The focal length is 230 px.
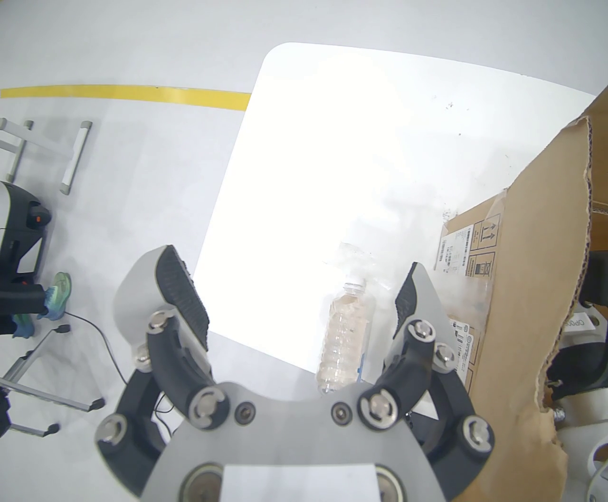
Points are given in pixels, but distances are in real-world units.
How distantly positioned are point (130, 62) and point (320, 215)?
184.2 cm

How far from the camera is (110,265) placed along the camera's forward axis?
1.20 meters

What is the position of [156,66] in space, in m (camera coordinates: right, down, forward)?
(-0.847, -1.131, 1.286)

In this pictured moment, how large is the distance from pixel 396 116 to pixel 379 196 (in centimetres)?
14.9

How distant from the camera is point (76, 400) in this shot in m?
1.17

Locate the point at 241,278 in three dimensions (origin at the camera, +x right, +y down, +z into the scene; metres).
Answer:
(-0.100, 0.044, 0.418)

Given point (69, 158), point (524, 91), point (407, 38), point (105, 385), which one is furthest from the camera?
point (69, 158)

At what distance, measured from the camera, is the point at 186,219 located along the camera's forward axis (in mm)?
1138

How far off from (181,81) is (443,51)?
136.4 cm

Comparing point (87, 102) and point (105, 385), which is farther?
point (87, 102)

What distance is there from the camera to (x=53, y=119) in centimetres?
142.7

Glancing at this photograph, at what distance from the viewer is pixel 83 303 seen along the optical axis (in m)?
1.22

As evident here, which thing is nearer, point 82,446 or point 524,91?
point 524,91

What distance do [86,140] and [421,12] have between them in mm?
2020

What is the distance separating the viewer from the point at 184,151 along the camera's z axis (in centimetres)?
118.2

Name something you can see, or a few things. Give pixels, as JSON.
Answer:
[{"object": "clear plastic bottle", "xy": [345, 342]}]

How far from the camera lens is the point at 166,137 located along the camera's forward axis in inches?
47.81

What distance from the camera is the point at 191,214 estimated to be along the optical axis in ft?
3.73
